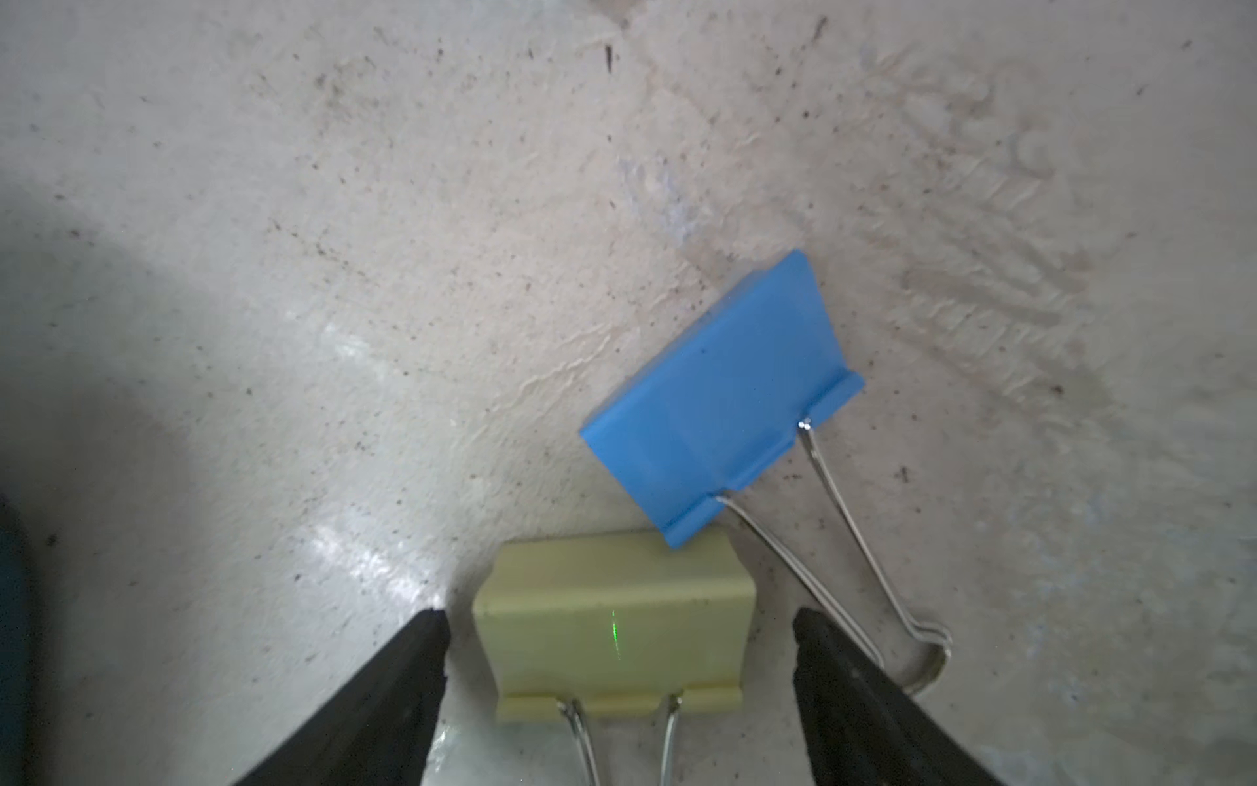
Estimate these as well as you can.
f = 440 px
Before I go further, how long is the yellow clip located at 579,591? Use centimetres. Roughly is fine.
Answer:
It measures roughly 5 centimetres.
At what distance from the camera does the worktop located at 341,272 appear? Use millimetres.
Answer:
About 101 millimetres.
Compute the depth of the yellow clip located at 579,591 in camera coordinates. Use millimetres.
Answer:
Estimated at 84 millimetres.
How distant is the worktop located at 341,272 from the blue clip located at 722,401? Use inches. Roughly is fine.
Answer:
I get 4 inches.
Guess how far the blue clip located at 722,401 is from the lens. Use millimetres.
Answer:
Depth: 86 millimetres.
